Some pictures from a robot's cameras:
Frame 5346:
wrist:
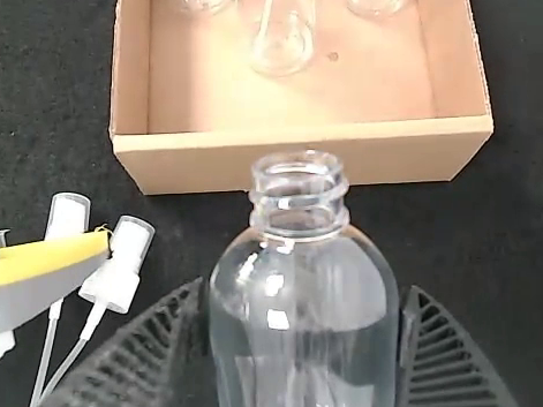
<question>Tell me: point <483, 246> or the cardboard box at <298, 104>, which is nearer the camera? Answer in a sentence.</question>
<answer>Point <483, 246> is closer to the camera.</answer>
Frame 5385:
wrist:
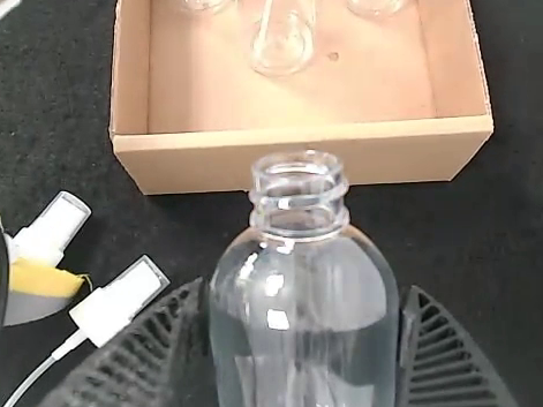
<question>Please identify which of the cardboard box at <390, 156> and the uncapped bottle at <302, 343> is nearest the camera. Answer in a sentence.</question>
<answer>That's the uncapped bottle.</answer>
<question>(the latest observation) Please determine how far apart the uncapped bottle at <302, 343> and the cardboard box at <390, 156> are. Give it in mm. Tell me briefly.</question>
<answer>Approximately 152 mm.</answer>
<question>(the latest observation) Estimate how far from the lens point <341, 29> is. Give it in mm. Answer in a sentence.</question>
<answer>The depth is 304 mm.</answer>
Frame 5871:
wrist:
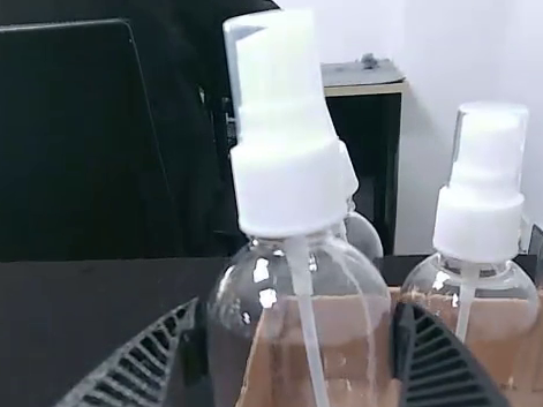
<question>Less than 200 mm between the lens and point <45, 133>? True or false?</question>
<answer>false</answer>
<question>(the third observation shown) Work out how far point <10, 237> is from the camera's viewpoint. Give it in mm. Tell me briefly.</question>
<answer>Depth: 636 mm.</answer>
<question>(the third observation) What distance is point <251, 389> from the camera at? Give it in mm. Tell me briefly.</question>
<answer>Close to 122 mm.</answer>
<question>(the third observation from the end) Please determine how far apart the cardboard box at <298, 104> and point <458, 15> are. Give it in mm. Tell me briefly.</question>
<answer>roughly 89 mm</answer>
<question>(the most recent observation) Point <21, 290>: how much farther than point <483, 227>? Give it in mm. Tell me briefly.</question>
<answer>Something like 180 mm.</answer>
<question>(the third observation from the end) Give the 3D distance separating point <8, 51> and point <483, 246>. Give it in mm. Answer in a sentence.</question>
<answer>It comes to 264 mm.</answer>
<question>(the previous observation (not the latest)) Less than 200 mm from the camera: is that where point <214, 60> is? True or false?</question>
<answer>false</answer>
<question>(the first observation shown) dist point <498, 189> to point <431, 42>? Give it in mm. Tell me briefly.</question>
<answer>Looks like 88 mm.</answer>
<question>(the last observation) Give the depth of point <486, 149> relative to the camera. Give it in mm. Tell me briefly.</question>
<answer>145 mm.</answer>
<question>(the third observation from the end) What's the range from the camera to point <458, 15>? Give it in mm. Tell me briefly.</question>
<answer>Maybe 257 mm.</answer>
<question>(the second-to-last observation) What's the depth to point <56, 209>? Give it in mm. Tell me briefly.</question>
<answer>Somewhere near 258 mm.</answer>
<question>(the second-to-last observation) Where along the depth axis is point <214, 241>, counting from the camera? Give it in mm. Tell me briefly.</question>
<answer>263 mm from the camera.</answer>
